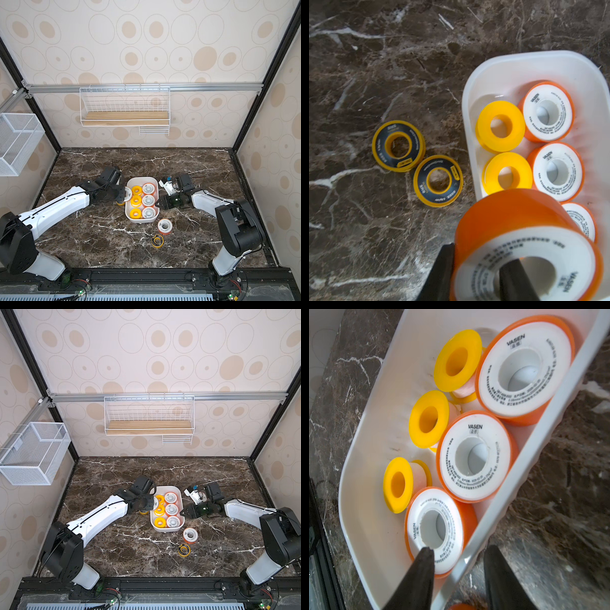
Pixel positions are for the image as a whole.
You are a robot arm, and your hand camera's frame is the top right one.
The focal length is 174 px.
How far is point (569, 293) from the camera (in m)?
0.09
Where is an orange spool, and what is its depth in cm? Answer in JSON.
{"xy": [514, 214], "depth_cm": 7.7}
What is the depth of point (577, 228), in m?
0.08
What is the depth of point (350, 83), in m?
0.21
